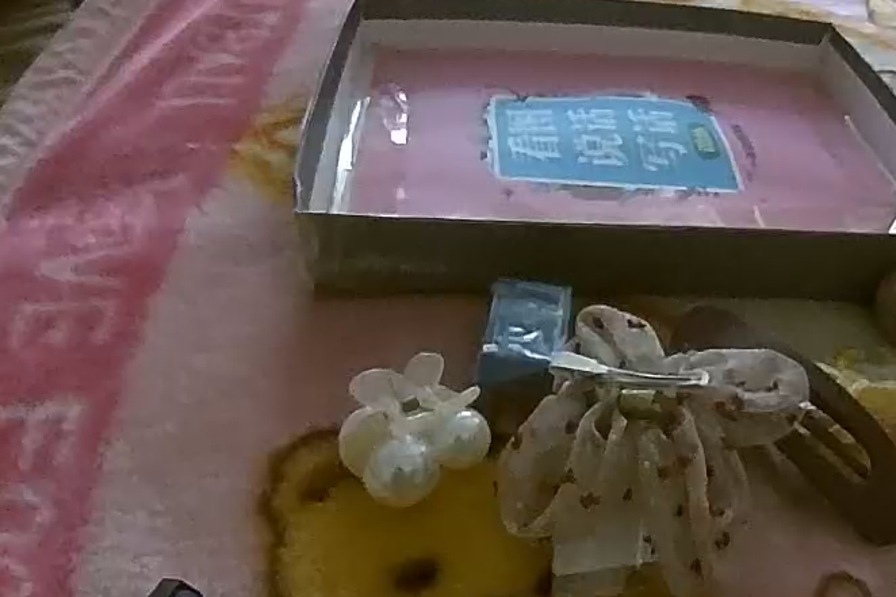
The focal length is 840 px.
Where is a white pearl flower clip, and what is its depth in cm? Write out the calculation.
Pixel: (405, 432)
Opposite edges: (372, 369), (441, 473)
Apparent size = √((441 - 372)² + (473 - 369)²) = 125 px
True size ≈ 3.9 cm
Depth = focal length · true size / apparent size = 840 · 3.9 / 125 = 26.2 cm
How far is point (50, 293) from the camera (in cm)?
31.0
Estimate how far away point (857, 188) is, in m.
0.412
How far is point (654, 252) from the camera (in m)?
0.321
